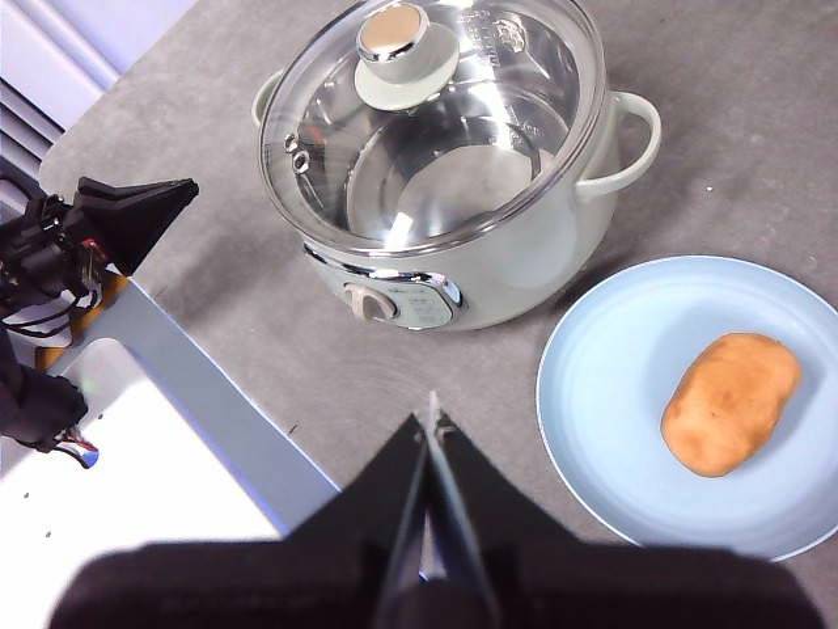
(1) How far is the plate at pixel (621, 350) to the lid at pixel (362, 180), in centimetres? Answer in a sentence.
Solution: The real-world distance between the plate at pixel (621, 350) and the lid at pixel (362, 180) is approximately 25.0 cm.
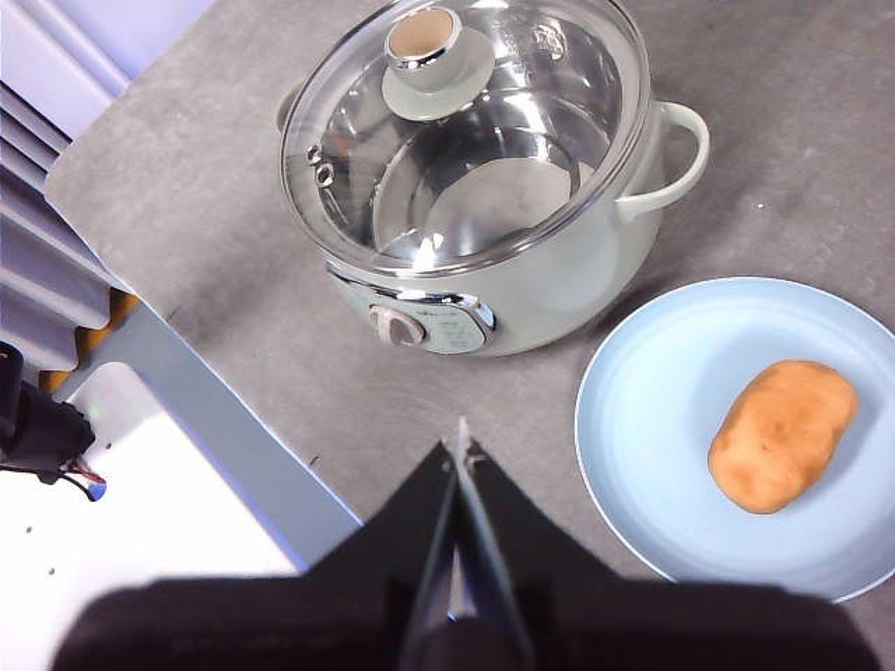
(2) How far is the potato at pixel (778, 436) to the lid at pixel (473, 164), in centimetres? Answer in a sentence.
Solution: The real-world distance between the potato at pixel (778, 436) and the lid at pixel (473, 164) is approximately 30.8 cm.
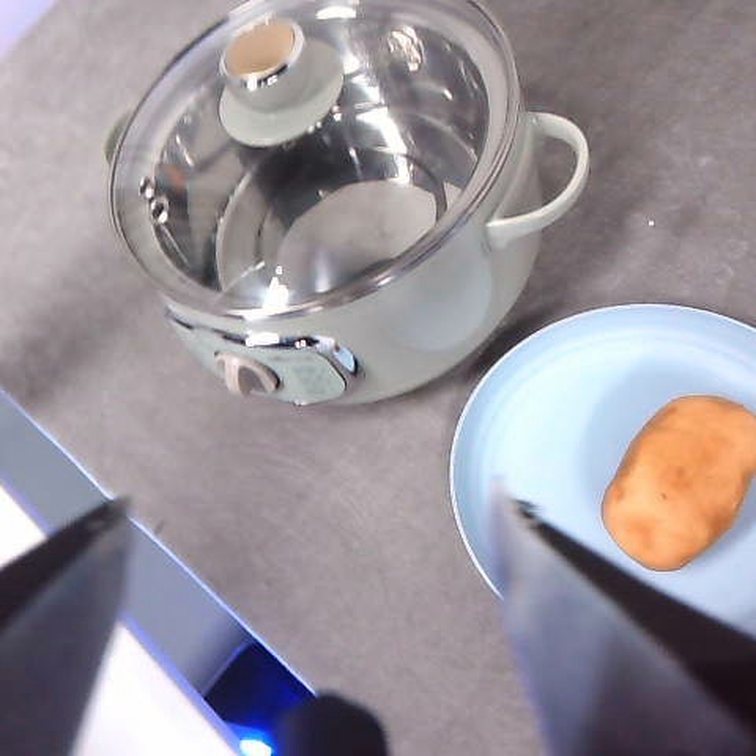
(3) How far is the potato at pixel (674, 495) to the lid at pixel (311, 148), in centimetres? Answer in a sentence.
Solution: The real-world distance between the potato at pixel (674, 495) and the lid at pixel (311, 148) is approximately 32.1 cm.
